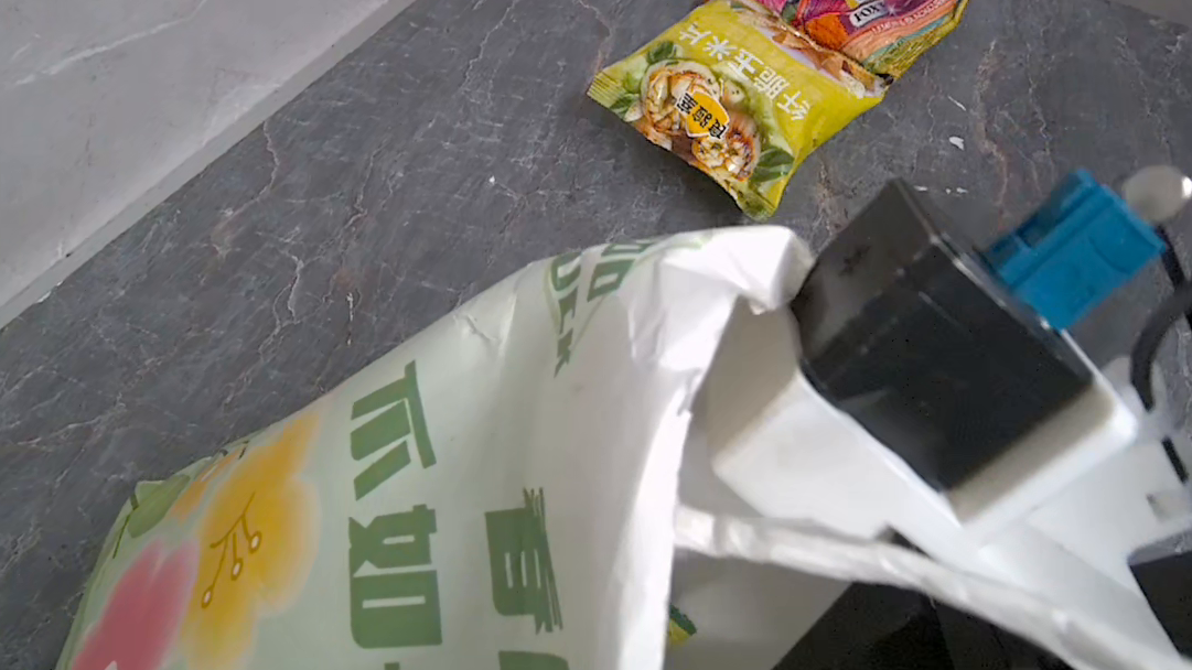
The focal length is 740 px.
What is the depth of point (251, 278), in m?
0.429
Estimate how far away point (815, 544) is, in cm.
10.9
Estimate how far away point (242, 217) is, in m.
0.452
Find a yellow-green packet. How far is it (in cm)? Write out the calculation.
Pixel: (729, 92)
Edges: (684, 159), (784, 26)
Apparent size = sqrt((784 - 684)^2 + (159 - 26)^2) = 166 px
Actual size ≈ 10.1 cm
Distance = focal length * actual size / apparent size = 740 * 10.1 / 166 = 45.0 cm
